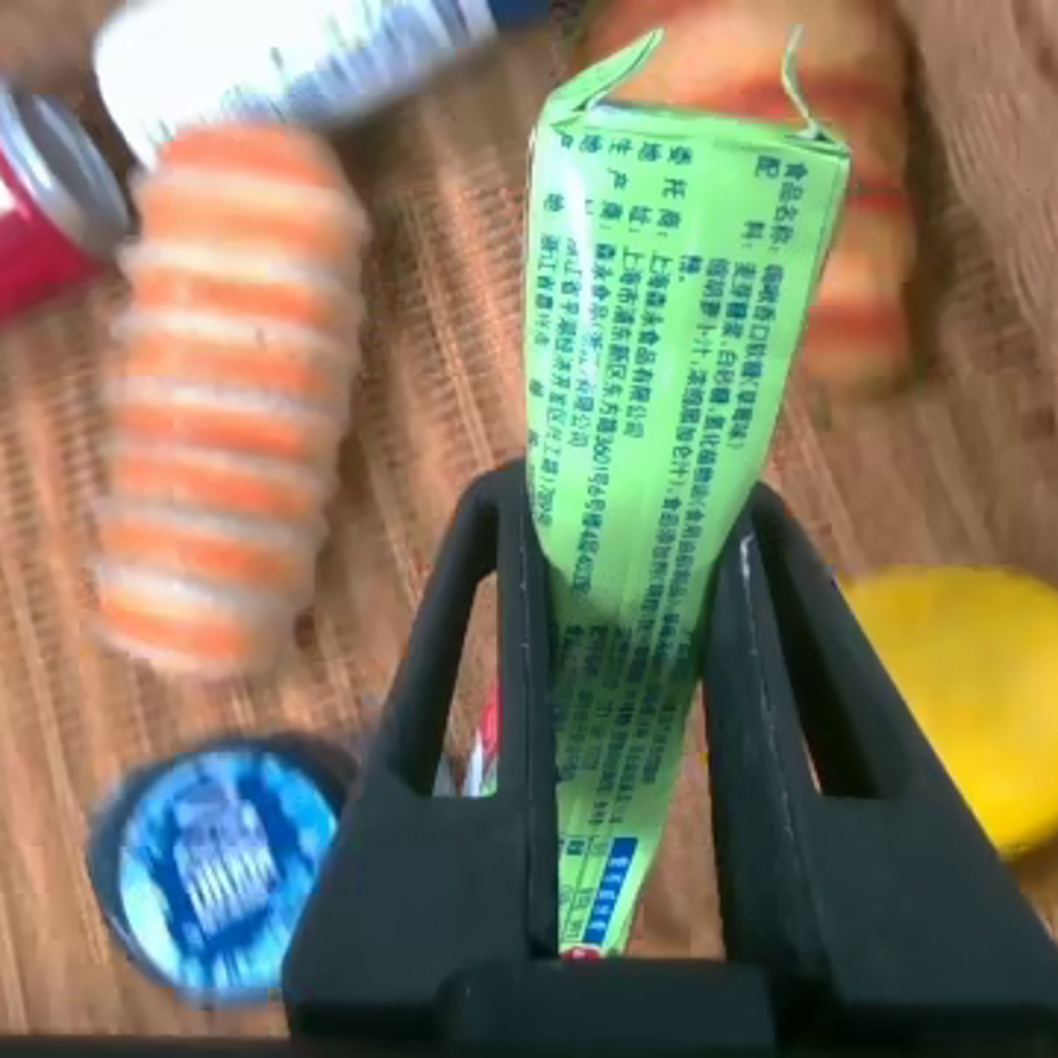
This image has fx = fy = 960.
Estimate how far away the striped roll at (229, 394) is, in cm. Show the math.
True span ~ 14.5 cm
Endpoints: (196, 675), (262, 126)
Span in the image = sqrt((262 - 196)**2 + (675 - 126)**2) = 553 px
Depth = focal length * true span / span in the image = 960 * 14.5 / 553 = 25.2 cm
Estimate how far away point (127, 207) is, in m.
0.279
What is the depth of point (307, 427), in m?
0.244
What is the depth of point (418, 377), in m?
0.273
